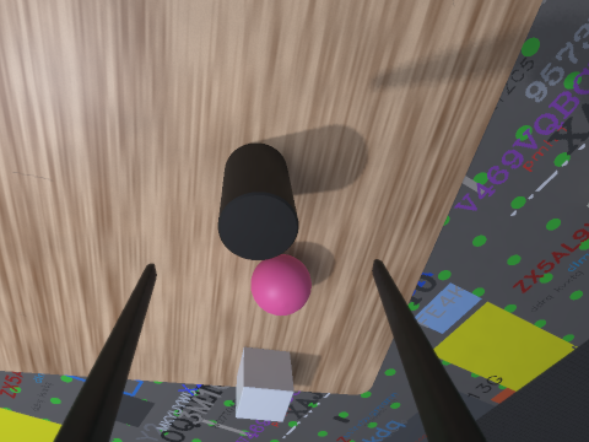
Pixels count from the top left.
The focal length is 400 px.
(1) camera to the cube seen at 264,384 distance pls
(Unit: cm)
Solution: about 29.3 cm
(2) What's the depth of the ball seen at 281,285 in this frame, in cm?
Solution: about 24.3 cm
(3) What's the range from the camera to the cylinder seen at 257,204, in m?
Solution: about 0.180 m
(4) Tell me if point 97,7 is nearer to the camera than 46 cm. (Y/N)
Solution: Y
